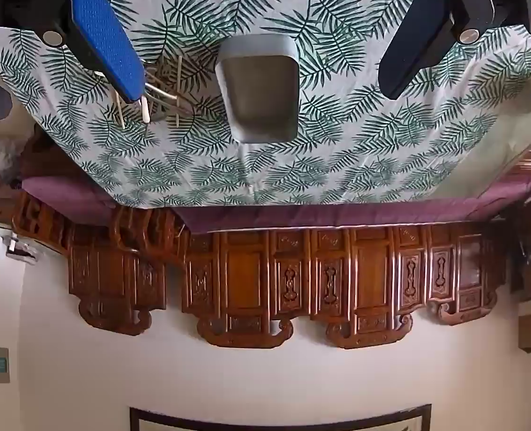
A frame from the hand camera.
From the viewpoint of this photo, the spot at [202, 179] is 0.79 metres away.
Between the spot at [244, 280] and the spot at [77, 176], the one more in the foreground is the spot at [77, 176].
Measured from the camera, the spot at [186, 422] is 1.32 metres away.
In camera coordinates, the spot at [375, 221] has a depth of 1.44 metres.
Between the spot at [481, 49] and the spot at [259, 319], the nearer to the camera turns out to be the spot at [481, 49].
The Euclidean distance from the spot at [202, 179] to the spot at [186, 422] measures 1.45 metres.
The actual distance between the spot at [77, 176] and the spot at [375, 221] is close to 1.45 metres.
